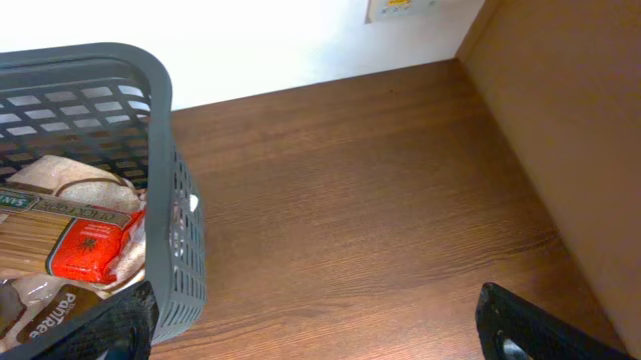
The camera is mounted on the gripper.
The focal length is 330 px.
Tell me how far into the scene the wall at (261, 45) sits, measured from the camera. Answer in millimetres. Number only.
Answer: 542
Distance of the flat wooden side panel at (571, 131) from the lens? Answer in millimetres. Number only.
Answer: 484
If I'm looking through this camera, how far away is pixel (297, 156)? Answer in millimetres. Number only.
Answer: 588
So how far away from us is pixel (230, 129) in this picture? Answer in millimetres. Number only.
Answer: 608
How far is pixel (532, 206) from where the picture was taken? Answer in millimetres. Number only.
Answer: 561
